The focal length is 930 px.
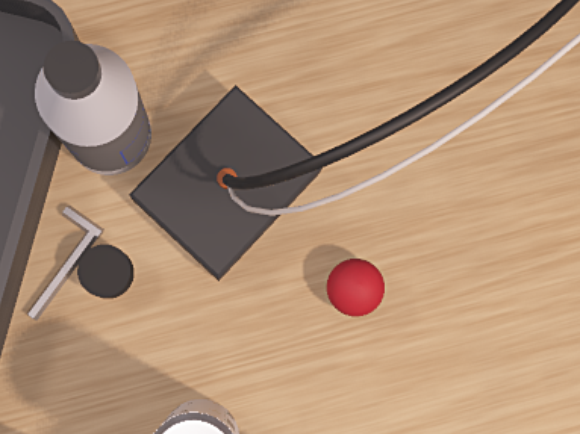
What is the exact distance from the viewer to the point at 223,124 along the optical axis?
63.5 cm

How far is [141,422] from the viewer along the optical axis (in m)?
0.639

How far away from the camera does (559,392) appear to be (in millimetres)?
660

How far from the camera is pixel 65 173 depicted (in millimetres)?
659

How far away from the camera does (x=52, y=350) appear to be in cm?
64.2

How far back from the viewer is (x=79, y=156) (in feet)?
1.986

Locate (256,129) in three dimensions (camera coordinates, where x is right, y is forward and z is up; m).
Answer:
(-0.023, 0.636, 0.060)

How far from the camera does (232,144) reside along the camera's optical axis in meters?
0.633

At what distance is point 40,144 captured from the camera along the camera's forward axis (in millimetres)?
617

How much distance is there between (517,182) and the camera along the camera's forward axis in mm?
679

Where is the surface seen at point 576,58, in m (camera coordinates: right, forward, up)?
(0.213, 0.695, 0.118)
